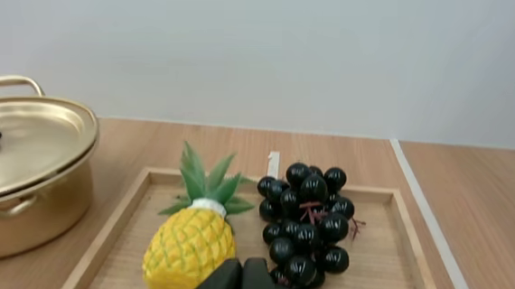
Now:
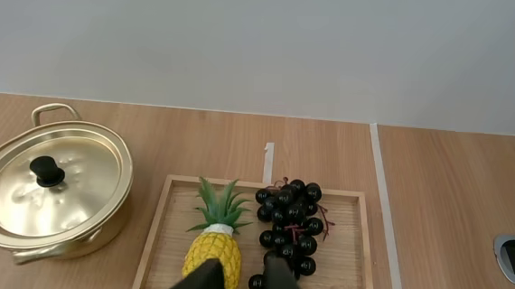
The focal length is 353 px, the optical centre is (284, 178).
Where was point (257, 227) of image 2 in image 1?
[260, 224]
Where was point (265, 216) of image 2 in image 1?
[270, 211]
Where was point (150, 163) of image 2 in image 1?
[125, 167]
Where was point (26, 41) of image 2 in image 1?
[6, 35]
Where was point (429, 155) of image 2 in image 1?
[466, 167]
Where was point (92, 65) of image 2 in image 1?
[76, 66]
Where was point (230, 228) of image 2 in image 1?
[222, 209]
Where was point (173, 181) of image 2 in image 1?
[150, 174]
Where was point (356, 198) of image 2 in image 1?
[389, 196]
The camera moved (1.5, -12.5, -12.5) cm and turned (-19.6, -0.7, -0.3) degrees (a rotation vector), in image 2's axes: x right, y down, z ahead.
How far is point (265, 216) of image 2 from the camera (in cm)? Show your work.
Match in image 1: (270, 211)
Lens distortion: small
Corrected for the turn = (270, 211) rotated by (19.6, 0.7, 0.3) degrees = (274, 88)
Shift in y = 88 - 216 = -128 px
Pixels from centre = 88 - 178 = -90 px
Depth = (focal length × move down - pixels from centre × move ahead) / shift = (353 × (-12.5) - (-90) × (-12.5)) / (-128) = (-4412.5 - 1125) / (-128) = -5537.5 / (-128) = 43.3 cm
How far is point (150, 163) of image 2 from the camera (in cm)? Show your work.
Match in image 1: (125, 167)
Lens distortion: small
Corrected for the turn = (125, 167) rotated by (19.6, 0.7, 0.3) degrees = (119, 39)
Shift in y = 39 - 163 = -124 px
Pixels from centre = 39 - 178 = -139 px
Depth = (focal length × move down - pixels from centre × move ahead) / shift = (353 × (-12.5) - (-139) × (-12.5)) / (-124) = (-4412.5 - 1737.5) / (-124) = -6150 / (-124) = 49.6 cm
